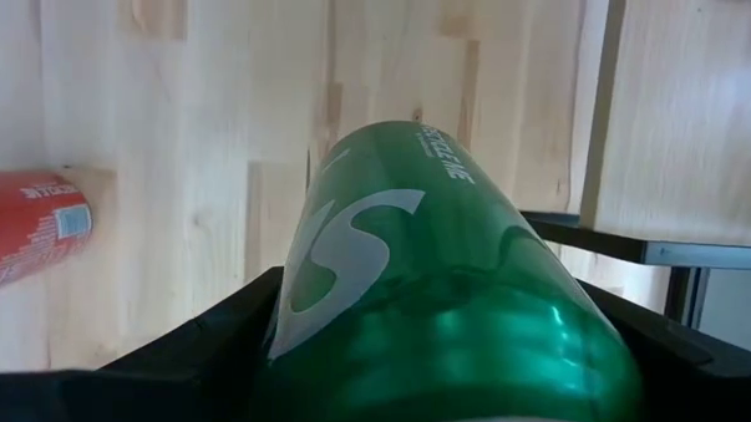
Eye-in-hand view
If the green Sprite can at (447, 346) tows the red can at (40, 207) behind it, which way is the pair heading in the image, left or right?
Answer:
Right.
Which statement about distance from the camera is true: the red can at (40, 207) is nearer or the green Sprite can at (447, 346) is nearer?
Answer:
The green Sprite can is nearer.
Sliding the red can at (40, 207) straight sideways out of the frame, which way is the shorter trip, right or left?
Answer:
Left.
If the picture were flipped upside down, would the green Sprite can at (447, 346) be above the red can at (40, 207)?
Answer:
Yes.
